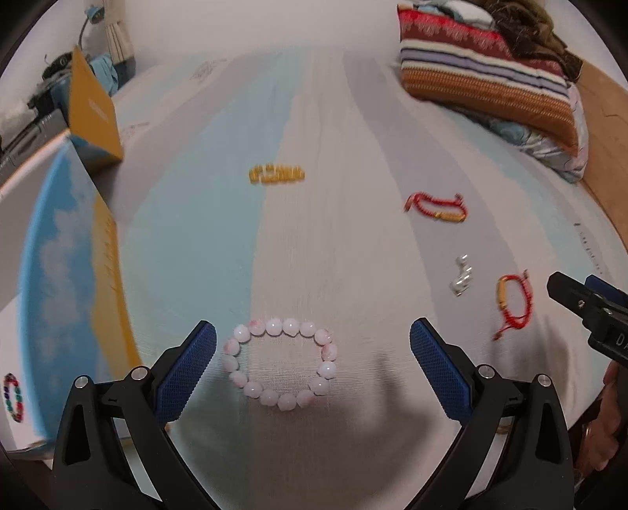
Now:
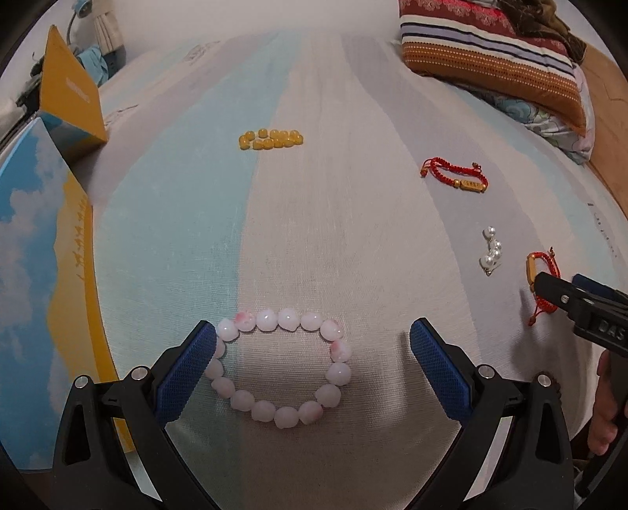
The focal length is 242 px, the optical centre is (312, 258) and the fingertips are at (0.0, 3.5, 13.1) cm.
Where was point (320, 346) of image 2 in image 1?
[314, 349]
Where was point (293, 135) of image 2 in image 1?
[296, 170]
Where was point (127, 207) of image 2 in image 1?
[149, 227]
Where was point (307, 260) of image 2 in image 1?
[305, 280]
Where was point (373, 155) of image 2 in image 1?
[364, 189]
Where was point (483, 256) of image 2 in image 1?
[454, 280]
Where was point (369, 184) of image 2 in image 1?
[359, 217]
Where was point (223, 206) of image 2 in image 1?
[236, 233]
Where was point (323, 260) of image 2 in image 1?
[318, 281]
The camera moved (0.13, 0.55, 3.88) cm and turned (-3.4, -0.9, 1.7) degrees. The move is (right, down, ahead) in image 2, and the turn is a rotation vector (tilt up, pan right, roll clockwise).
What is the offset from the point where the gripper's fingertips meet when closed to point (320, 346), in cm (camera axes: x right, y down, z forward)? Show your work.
Match in image 1: (314, 349)
Lens distortion: too large to triangulate
Depth ≈ 12.0 cm
Right of the camera ≈ 0.5 cm
Down from the camera ≈ 4.6 cm
From the fingertips = (right, down, depth) − fingertips = (0.5, 4.6, 12.0) − (0.0, 3.5, 13.1) = (0.5, 1.1, -1.1) cm
Between the fingers? yes
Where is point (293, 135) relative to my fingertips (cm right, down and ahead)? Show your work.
Match in image 1: (296, 170)
Lens distortion: too large to triangulate
Depth ≈ 21.5 cm
Right of the camera ≈ -1.8 cm
Down from the camera ≈ -12.1 cm
From the fingertips = (right, down, depth) − fingertips = (-1.8, -12.1, 21.5) − (0.0, 3.5, 13.1) = (-1.8, -15.6, 8.4) cm
Between the fingers? no
